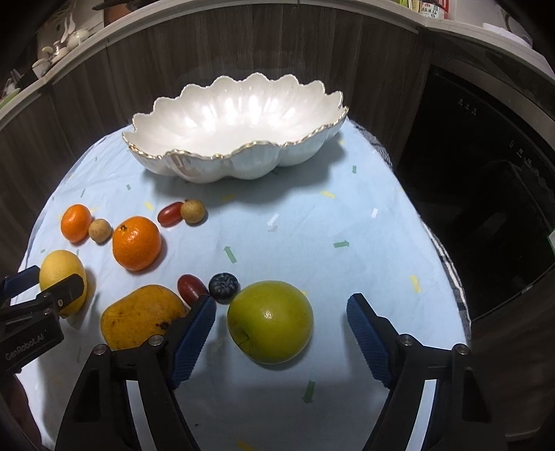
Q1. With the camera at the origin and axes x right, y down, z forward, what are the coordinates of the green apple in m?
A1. (-0.005, 0.038, 0.097)

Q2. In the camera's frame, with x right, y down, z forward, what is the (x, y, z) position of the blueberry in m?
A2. (-0.038, 0.032, 0.140)

